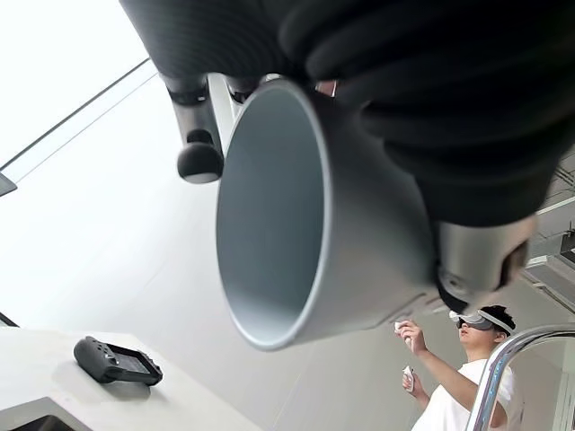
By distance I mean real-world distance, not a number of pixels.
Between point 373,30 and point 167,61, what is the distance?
0.199ft

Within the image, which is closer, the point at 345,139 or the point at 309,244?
the point at 345,139

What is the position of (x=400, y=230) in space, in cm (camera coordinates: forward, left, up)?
(7.5, -2.9, 0.0)

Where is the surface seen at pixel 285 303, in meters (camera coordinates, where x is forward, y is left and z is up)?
(0.129, 0.003, -0.033)

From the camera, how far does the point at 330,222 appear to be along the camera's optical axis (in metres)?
0.07

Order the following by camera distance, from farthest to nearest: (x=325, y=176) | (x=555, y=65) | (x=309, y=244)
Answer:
(x=309, y=244) > (x=325, y=176) > (x=555, y=65)

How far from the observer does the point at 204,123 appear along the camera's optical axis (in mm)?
119

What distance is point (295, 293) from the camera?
135 millimetres

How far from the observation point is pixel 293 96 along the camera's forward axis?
0.270 feet

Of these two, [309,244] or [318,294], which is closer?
[318,294]

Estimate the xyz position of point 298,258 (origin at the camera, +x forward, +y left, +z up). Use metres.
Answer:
(0.141, -0.004, -0.013)

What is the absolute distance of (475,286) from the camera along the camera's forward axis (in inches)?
3.19

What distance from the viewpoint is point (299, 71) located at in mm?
75

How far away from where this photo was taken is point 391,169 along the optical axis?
0.07m

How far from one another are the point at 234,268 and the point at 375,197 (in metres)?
0.09

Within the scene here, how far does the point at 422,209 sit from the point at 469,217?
1.5 centimetres

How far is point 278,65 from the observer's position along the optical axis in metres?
0.08

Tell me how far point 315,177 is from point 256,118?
38 millimetres

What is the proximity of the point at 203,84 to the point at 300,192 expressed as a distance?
61 mm

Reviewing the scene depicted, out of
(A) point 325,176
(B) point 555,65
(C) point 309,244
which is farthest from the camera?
(C) point 309,244

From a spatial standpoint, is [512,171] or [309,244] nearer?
[512,171]

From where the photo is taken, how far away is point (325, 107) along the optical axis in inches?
2.74

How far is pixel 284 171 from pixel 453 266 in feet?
0.27
